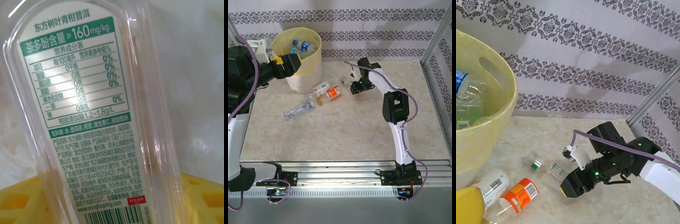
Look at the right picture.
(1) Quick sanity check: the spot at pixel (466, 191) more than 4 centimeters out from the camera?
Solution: Yes
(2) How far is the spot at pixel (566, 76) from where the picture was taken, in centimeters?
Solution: About 71.5 centimeters
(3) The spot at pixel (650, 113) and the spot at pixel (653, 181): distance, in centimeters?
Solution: About 61.1 centimeters
